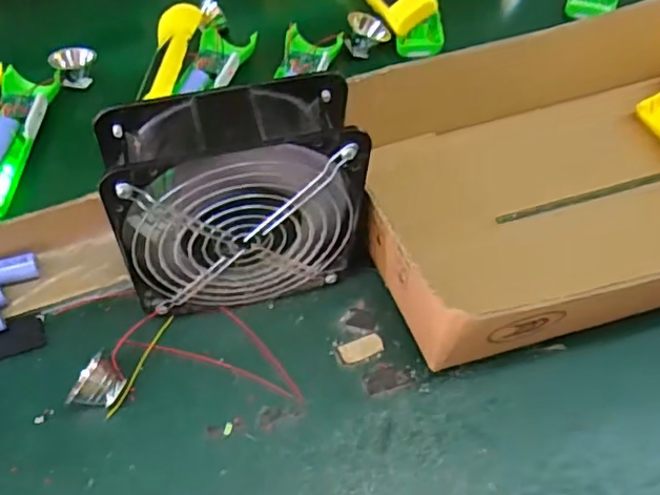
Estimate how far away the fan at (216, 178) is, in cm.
38.3
